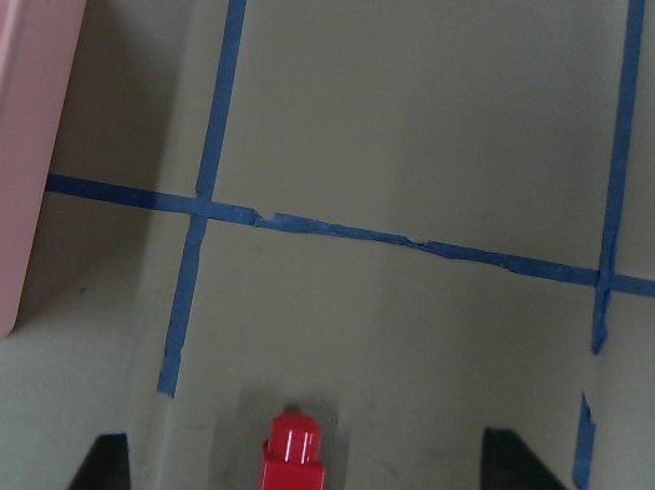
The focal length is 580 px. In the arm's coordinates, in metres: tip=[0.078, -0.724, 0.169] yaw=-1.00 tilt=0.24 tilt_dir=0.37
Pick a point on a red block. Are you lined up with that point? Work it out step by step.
Red block: pixel (290, 488)
Going straight down, the gripper lands at: (267, 377)
Offset right in the picture ≈ 0.009 m
Offset up in the picture ≈ -0.051 m
Picture right, in the arm's axes = (cos(yaw), sin(yaw)) = (cos(-1.00), sin(-1.00)) = (0.540, -0.841)
Picture up, in the arm's axes = (-sin(yaw), cos(yaw)) = (0.841, 0.540)
Move = offset right × picture right + offset up × picture up = 0.009 × (0.540, -0.841) + (-0.051) × (0.841, 0.540) = (-0.038, -0.035) m
New position = tip + move = (0.078, -0.724) + (-0.038, -0.035) = (0.040, -0.759) m
Distance to move = √((-0.038)² + (-0.035)²) = 0.052 m
Lined up (within 0.02 m)? 0.052 ≥ 0.02, so no
